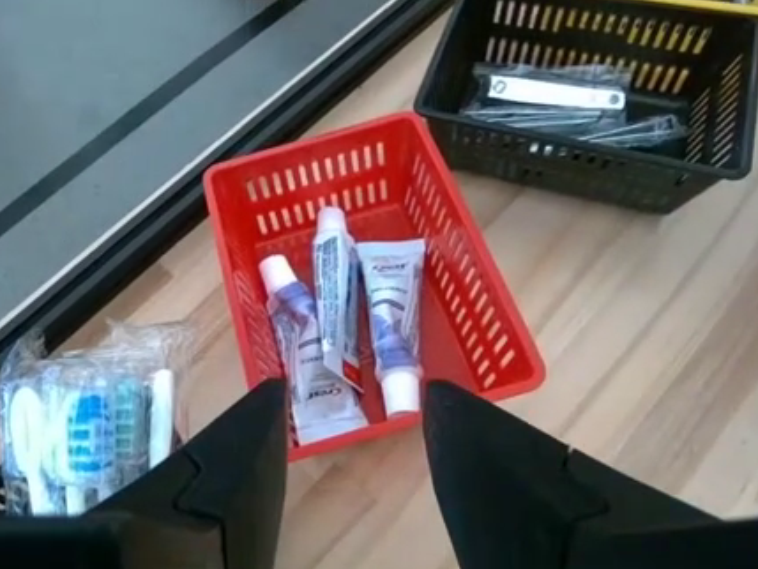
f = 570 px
### With respect to the image's vertical axis, is the black basket at (688,50) displaced down or up from the red basket at (370,168)? Answer in JSON.
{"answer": "up"}

### Is the perpendicular distance from the small white tube at (391,258) to the gripper's pointing axis at most 2 centimetres? Answer in JSON.
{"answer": false}

### Which vertical direction in the frame gets the toothbrush at (25,409) over to the small white tube at (391,258)? Answer in JSON.
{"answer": "up"}

### How should the gripper move sideways to line up with the black basket at (688,50): to the left or to the right? Answer in JSON.
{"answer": "right"}

### From the camera's view, to reach the black basket at (688,50), which way must the toothbrush at (25,409) travel horizontally? Answer in JSON.
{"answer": "right"}

### With the toothbrush at (25,409) as the goal, is the required motion of the red basket at (370,168) to the left or to the right in the image? Answer in JSON.
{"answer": "left"}

### Would getting the toothbrush at (25,409) to the red basket at (370,168) involve moving it closer to the camera or farther from the camera? Answer in JSON.
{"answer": "farther"}

